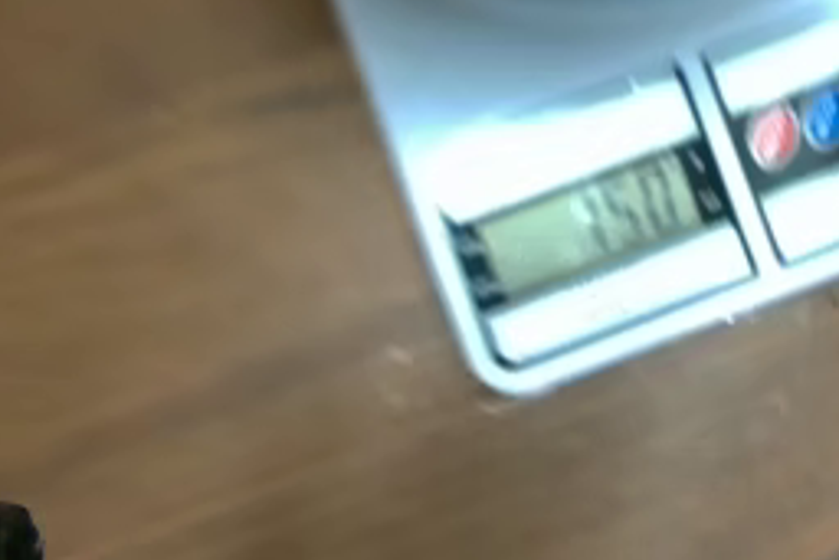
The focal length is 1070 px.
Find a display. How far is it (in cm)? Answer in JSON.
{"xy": [604, 221], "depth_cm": 26.1}
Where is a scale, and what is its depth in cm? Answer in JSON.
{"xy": [689, 139], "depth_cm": 26.3}
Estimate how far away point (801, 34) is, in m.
0.27
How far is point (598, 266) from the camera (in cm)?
26.0
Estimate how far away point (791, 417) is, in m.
0.27
